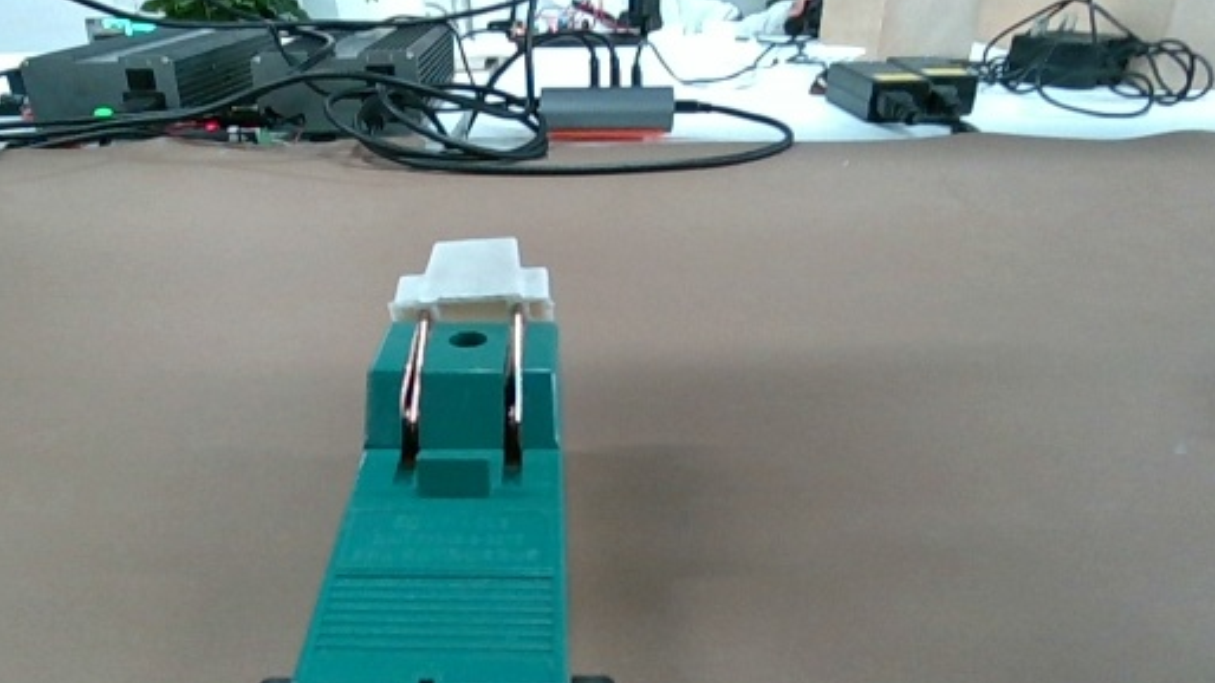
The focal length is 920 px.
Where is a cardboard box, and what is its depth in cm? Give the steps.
Position in the image: (897, 8)
Edge pixels: (823, 8), (977, 8)
Size in pixels = 977 - 823 = 154 px
Physical size ≈ 15.9 cm
Distance from the camera = focal length · physical size / size in pixels = 920 · 15.9 / 154 = 95.0 cm
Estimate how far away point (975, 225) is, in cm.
43.2
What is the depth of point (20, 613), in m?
0.202
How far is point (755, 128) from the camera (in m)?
0.630
